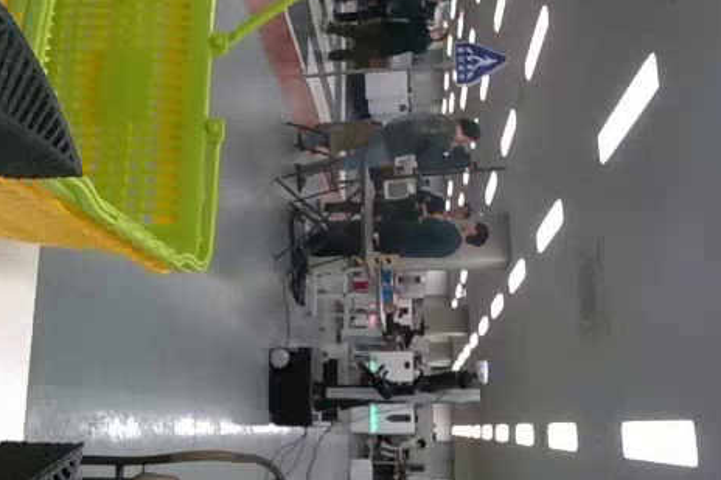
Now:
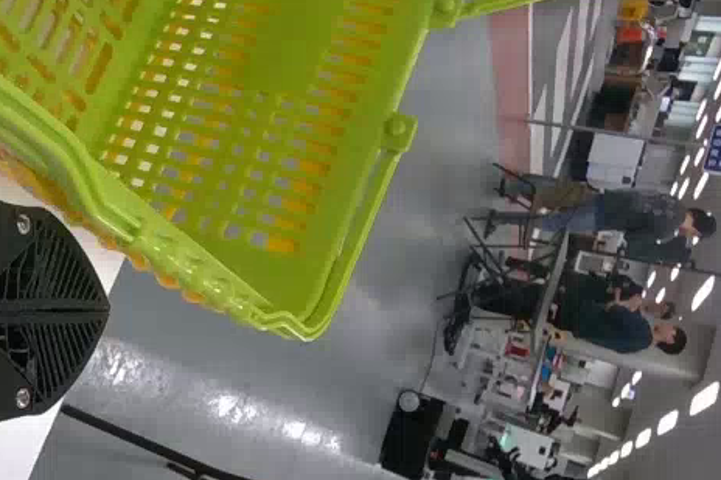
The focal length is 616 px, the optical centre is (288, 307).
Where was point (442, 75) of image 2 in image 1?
hidden
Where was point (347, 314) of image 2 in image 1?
[200, 295]
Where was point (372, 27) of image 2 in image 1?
[175, 64]
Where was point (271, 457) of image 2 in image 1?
[174, 445]
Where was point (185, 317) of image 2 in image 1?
[55, 339]
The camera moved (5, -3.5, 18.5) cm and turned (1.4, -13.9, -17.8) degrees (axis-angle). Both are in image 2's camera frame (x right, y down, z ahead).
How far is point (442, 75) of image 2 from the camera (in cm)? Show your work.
In image 1: hidden, so can't triangulate
Estimated depth ≈ 334.2 cm
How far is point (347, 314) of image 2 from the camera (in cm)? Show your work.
In image 1: (200, 295)
Lens distortion: small
Without the rotation = (200, 295) rotated by (-1.4, 13.9, 17.8) degrees = (353, 307)
Disparity in y = 307 − 314 = -7 px, too small to triangulate
Estimated depth ≈ 301.4 cm
